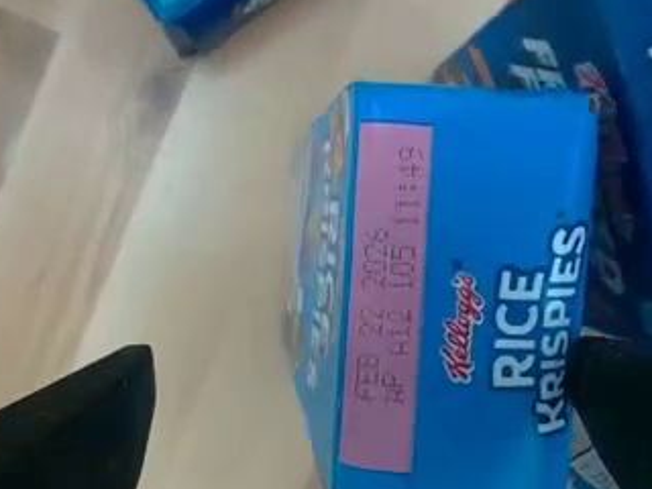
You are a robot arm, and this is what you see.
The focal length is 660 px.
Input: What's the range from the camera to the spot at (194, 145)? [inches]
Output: The spot at (194, 145) sits 8.6 inches from the camera.
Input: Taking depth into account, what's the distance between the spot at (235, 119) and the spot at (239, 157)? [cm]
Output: Between the spot at (235, 119) and the spot at (239, 157), the distance is 1.3 centimetres.
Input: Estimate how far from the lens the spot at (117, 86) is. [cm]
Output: The spot at (117, 86) lies at roughly 21.5 centimetres from the camera.
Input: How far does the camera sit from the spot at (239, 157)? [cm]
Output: From the viewpoint of this photo, the spot at (239, 157) is 22.1 centimetres away.
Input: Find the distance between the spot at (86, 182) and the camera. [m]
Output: In camera coordinates, the spot at (86, 182) has a depth of 0.216 metres.
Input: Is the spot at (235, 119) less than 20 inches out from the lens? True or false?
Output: True
